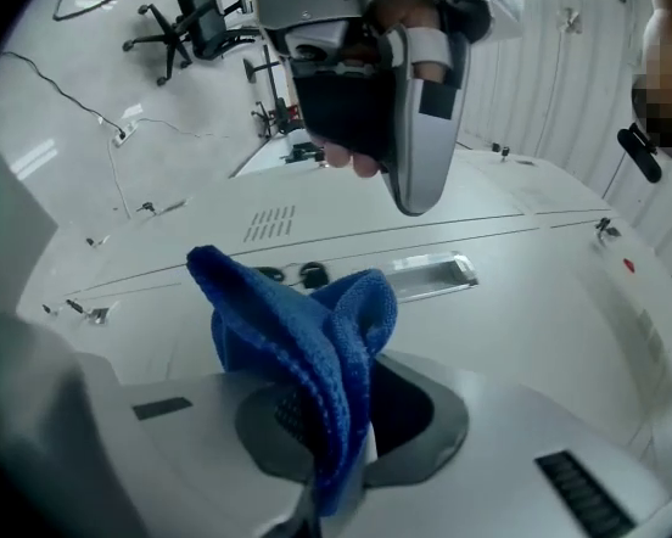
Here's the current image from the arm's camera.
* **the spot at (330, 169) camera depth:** 324 mm
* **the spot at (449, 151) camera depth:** 77 mm
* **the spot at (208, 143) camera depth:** 1479 mm
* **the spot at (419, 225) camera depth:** 189 mm
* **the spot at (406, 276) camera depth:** 149 mm
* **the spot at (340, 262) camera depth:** 172 mm
